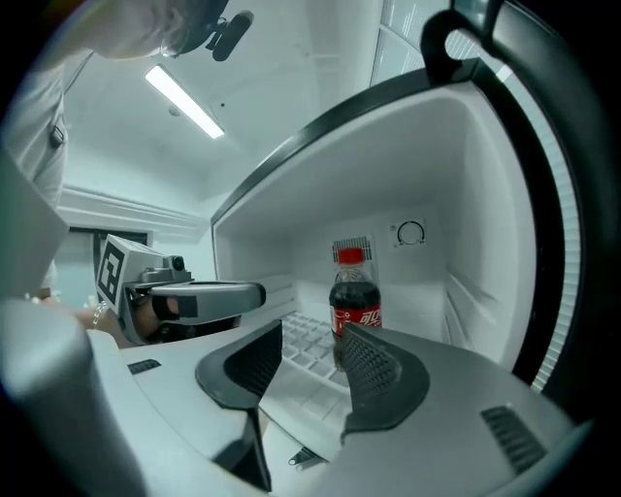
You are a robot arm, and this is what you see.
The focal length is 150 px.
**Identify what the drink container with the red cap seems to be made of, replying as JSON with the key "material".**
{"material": "plastic"}

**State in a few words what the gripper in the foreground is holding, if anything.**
Nothing, its jaws are open

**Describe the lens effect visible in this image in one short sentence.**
The view has strong fisheye distortion, with dark, rounded corners.

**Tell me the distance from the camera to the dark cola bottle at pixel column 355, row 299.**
14.4 centimeters, roughly.

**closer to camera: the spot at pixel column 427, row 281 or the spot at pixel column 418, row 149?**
the spot at pixel column 418, row 149

